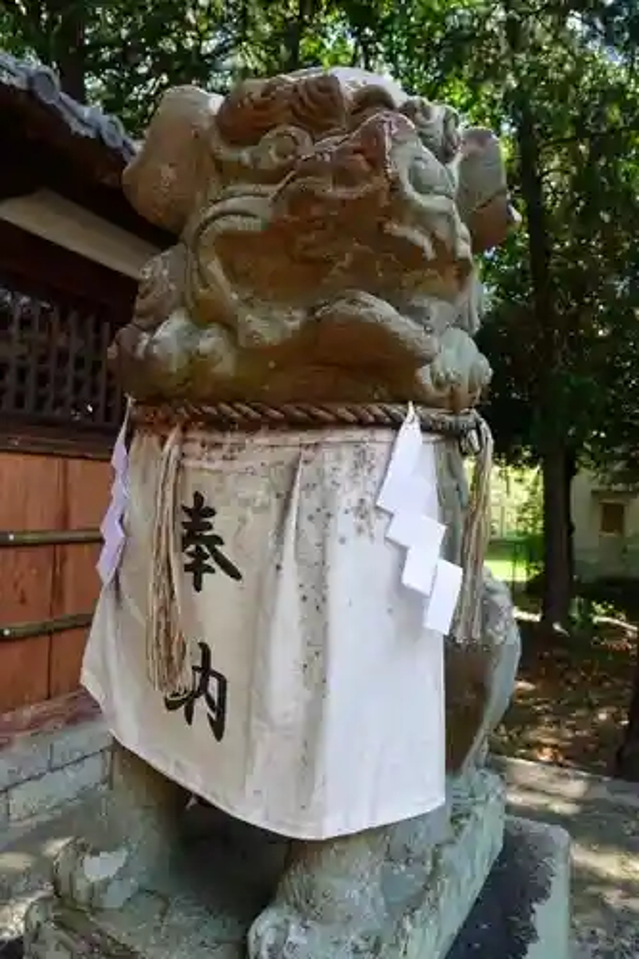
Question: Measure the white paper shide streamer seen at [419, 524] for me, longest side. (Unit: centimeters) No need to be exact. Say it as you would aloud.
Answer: twenty-five centimetres

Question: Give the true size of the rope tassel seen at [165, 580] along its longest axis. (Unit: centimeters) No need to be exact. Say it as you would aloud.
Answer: thirty centimetres

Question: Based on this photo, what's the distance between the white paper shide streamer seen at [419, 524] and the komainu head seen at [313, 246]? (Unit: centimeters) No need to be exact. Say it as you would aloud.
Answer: thirty-two centimetres

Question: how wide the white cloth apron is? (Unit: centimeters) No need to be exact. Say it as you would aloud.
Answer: forty-four centimetres

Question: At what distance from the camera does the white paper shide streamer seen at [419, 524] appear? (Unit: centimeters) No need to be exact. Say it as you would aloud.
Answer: one hundred fifty-eight centimetres

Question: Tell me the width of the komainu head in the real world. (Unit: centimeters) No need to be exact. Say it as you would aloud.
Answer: forty centimetres

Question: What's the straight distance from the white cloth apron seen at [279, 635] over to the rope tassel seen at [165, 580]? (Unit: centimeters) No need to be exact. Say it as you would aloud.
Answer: fifteen centimetres

